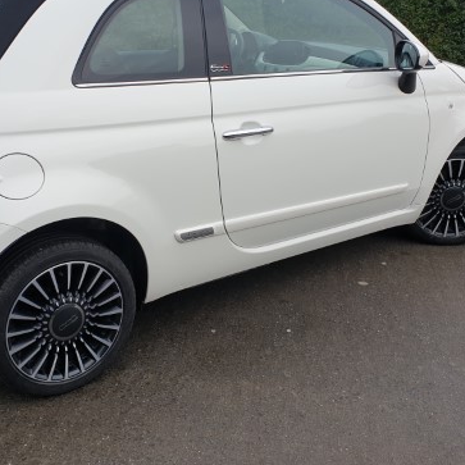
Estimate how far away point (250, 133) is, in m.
2.229
